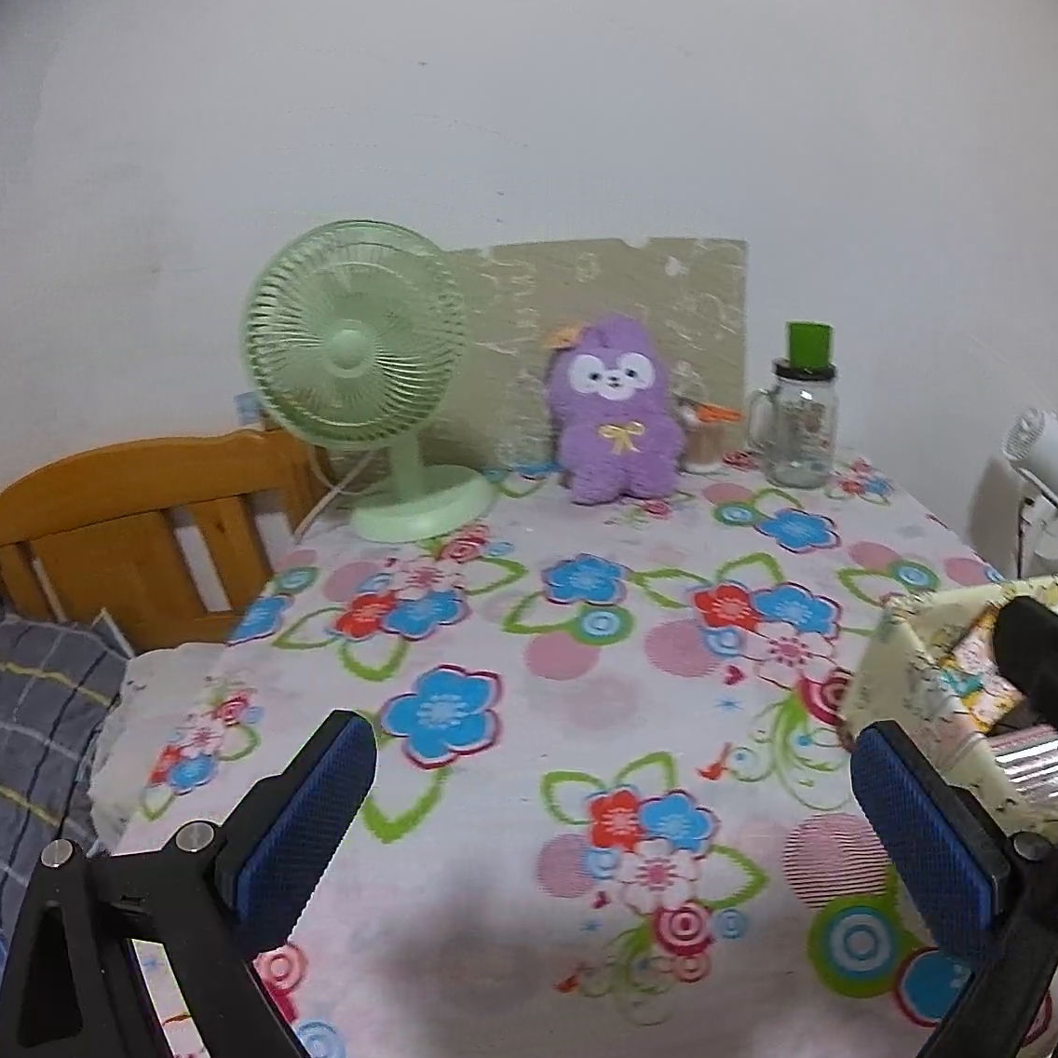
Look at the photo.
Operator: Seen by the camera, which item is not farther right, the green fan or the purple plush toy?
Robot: the green fan
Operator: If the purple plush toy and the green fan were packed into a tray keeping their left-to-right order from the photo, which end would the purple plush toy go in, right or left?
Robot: right
